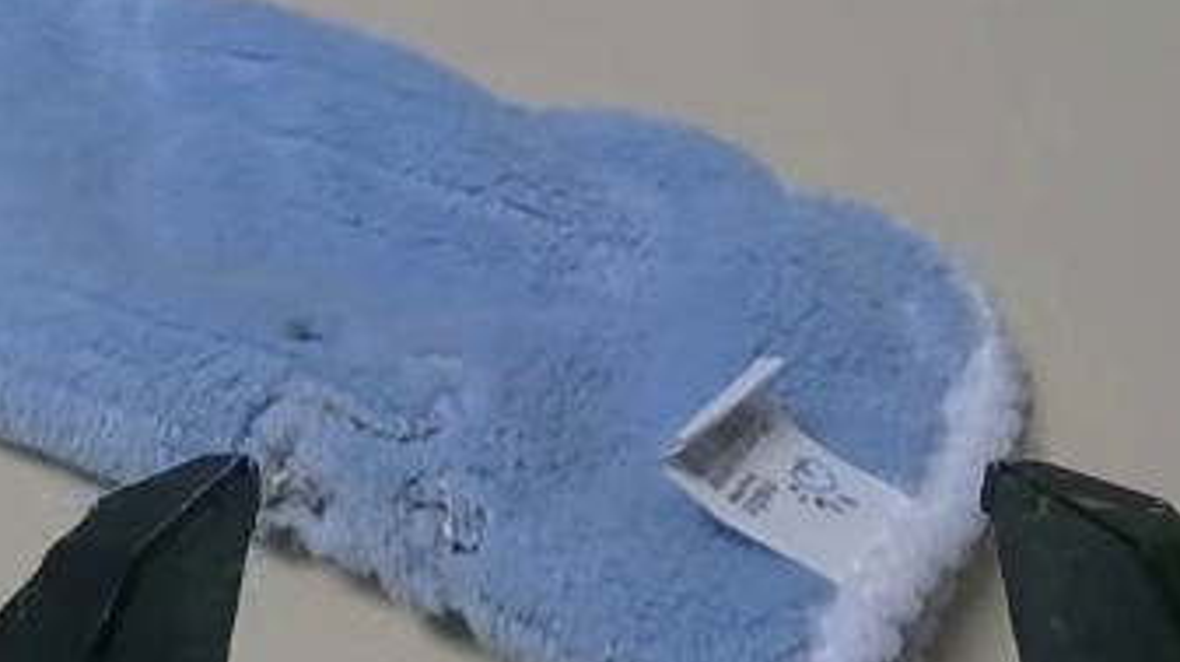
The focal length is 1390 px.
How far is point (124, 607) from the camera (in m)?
0.094
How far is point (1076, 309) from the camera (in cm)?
24.0
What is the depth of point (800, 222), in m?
0.233
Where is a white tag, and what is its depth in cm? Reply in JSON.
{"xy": [765, 474], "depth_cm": 19.6}
